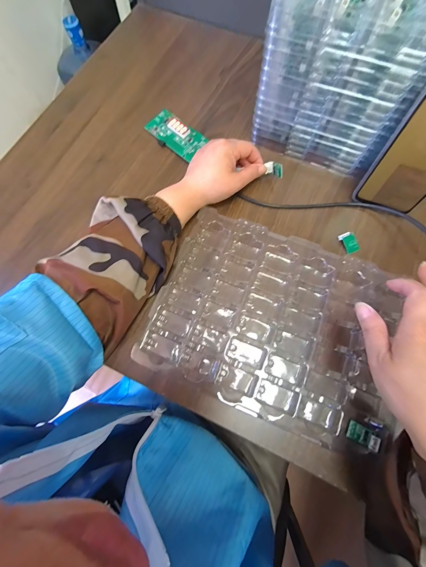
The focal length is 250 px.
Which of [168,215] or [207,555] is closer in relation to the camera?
[207,555]

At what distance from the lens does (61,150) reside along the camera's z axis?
0.38 meters

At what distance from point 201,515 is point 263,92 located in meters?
0.45

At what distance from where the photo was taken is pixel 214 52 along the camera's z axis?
1.425ft

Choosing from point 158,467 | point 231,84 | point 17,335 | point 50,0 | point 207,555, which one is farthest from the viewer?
point 50,0

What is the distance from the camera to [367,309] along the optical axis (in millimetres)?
231

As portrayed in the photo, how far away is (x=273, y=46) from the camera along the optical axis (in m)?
0.26

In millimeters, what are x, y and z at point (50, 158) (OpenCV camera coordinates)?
(-245, -189, 376)

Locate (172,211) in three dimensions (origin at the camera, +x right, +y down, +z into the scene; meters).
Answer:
(-0.048, -0.085, 0.293)

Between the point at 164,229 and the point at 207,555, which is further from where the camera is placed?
the point at 164,229

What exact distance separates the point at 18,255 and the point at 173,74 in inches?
14.88

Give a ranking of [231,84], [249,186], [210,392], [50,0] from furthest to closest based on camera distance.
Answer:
[50,0] → [231,84] → [249,186] → [210,392]

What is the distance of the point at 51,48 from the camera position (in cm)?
102.2

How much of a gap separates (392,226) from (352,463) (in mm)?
289

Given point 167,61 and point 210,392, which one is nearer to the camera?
point 210,392

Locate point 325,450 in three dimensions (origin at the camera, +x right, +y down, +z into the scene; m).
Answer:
(0.118, 0.176, 0.261)

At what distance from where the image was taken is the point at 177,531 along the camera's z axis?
0.19 m

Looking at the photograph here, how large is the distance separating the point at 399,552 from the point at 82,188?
50.7cm

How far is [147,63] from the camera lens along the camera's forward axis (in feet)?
1.40

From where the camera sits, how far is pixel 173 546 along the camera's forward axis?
17.7cm

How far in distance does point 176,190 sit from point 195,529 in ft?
1.08

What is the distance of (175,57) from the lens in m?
0.43

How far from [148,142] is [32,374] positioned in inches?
13.56
